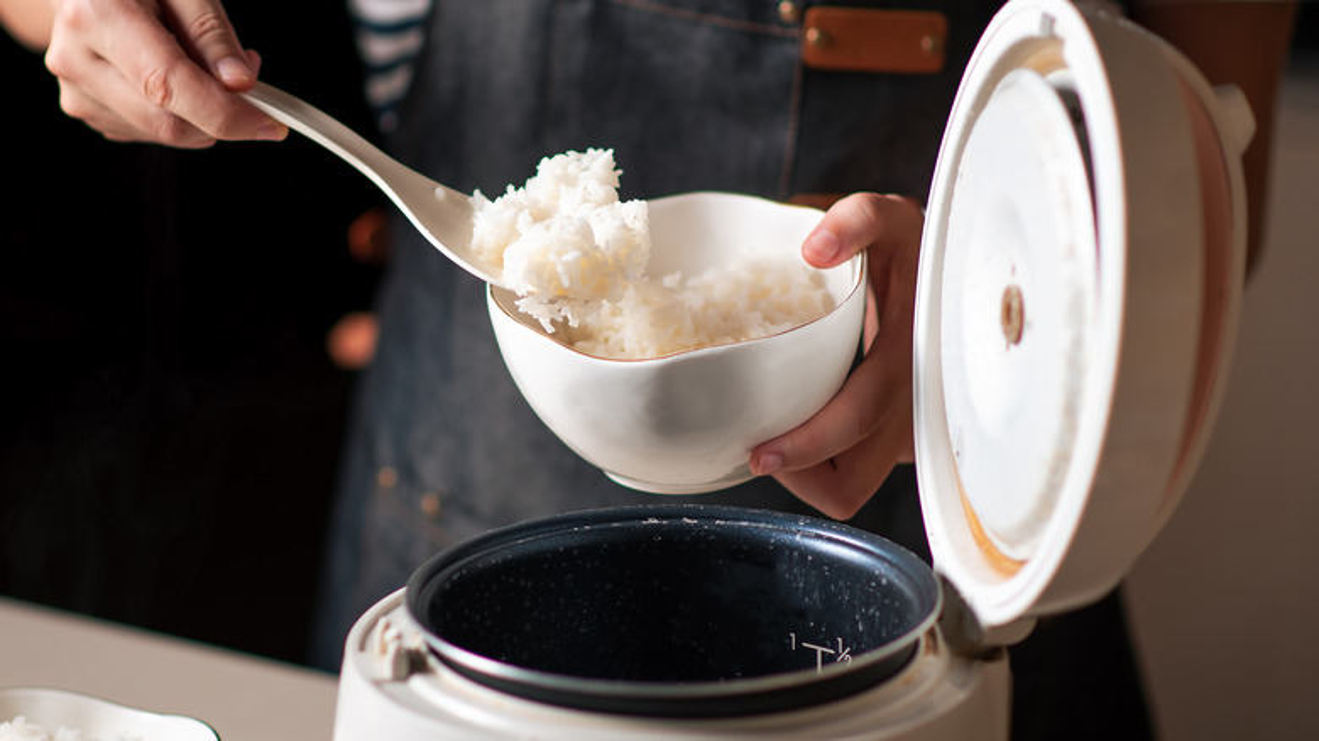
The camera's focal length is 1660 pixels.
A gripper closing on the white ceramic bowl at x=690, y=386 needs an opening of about 12 centimeters.
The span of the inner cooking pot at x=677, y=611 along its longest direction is 19 centimeters.
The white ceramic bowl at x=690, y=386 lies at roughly 56 centimeters from the camera.
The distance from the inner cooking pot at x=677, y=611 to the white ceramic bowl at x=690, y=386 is 9 centimeters.
